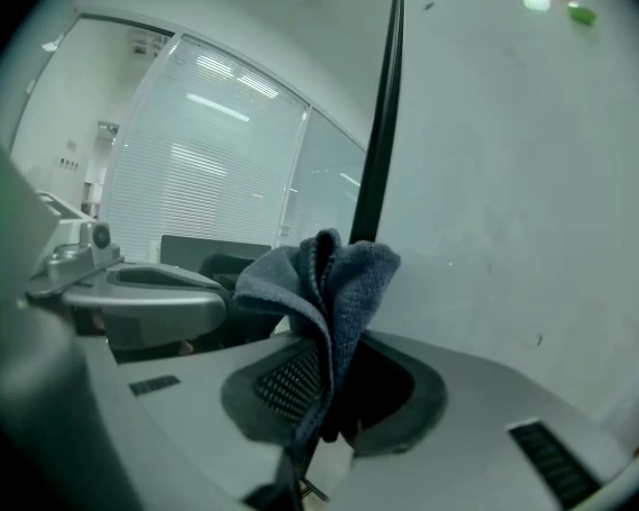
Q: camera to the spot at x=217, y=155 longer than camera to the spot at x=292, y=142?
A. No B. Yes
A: A. No
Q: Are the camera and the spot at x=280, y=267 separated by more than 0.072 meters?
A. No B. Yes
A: B. Yes
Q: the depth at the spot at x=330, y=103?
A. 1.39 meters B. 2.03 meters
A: A. 1.39 meters
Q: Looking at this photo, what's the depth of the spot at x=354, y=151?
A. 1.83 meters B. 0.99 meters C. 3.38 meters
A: A. 1.83 meters
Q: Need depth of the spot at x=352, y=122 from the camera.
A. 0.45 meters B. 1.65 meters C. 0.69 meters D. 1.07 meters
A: B. 1.65 meters
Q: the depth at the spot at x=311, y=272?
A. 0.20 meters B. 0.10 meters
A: B. 0.10 meters
